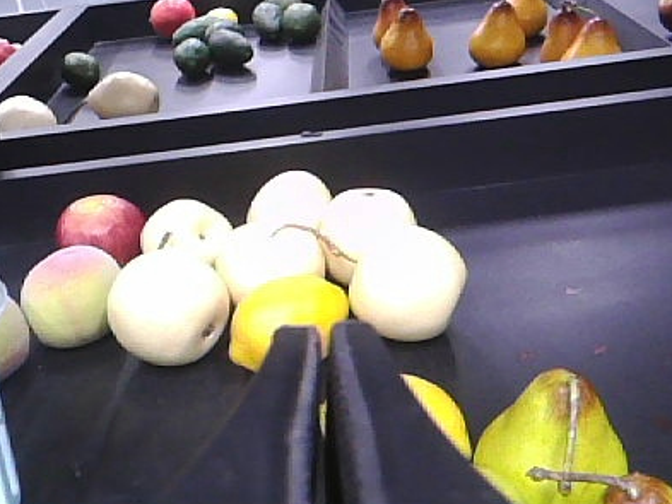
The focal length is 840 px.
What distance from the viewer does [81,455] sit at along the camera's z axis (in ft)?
1.803

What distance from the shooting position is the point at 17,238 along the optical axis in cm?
83.2

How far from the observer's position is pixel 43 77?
4.027ft

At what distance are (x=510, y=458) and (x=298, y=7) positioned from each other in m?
1.086

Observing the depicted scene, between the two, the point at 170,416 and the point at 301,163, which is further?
the point at 301,163

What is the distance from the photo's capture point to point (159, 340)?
590mm

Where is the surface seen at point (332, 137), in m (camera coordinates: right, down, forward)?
(-0.003, -0.109, 0.801)

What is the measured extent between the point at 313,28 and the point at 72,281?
33.19 inches

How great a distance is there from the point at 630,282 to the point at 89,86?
90.0cm

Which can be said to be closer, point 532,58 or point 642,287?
point 642,287

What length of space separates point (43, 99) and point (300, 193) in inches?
26.28

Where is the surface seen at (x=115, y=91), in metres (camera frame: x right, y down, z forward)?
(-0.276, -0.201, 1.041)

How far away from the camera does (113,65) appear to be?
4.498 ft

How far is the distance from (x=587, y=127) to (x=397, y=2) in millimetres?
489

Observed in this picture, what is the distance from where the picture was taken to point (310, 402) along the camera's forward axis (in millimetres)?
95

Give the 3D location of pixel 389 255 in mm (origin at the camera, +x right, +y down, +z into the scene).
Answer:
(37, 2, 590)

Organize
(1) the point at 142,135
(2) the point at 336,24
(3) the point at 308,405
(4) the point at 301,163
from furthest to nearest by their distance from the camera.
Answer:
(2) the point at 336,24 → (1) the point at 142,135 → (4) the point at 301,163 → (3) the point at 308,405

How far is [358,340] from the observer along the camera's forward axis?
112 mm

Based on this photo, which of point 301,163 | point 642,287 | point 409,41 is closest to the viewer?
point 642,287

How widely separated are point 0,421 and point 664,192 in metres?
0.587

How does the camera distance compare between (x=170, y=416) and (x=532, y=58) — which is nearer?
(x=170, y=416)

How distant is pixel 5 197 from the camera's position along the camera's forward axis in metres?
0.811

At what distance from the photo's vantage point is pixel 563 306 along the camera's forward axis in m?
0.631
